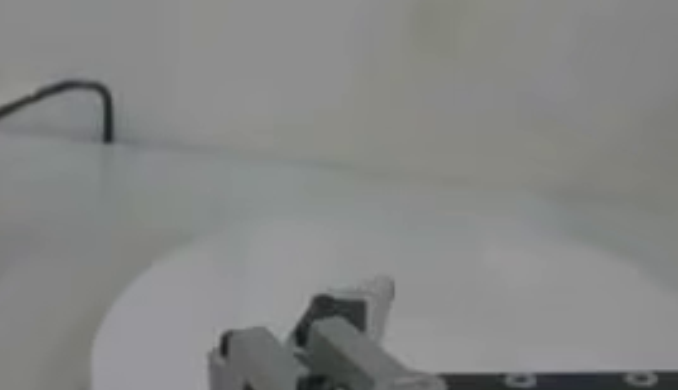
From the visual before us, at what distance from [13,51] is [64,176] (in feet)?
0.415

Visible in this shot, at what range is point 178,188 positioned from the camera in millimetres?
643

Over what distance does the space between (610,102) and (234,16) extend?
31.0 cm

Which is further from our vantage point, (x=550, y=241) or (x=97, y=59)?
(x=97, y=59)

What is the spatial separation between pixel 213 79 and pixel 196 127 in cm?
4.3

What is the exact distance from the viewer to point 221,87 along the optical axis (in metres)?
0.698

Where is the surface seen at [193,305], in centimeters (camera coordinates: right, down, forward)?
(-6.8, 5.2, 44.4)

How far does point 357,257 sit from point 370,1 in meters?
0.232

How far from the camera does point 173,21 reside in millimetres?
683

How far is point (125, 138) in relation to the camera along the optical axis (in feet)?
2.364

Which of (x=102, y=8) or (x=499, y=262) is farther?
(x=102, y=8)

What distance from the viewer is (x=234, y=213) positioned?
0.602 m

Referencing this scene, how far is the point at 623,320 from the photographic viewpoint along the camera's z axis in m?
0.456

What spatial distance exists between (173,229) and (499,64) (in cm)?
27.7

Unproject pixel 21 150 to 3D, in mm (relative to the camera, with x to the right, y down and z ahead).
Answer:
(-233, -37, 698)

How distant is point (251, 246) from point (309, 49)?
9.13 inches

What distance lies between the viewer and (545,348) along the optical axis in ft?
1.473

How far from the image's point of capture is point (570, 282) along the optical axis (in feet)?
1.630

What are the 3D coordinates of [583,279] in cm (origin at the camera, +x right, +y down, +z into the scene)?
(14.6, 5.2, 49.5)

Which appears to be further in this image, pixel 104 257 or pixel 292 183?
pixel 292 183

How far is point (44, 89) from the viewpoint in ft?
2.273
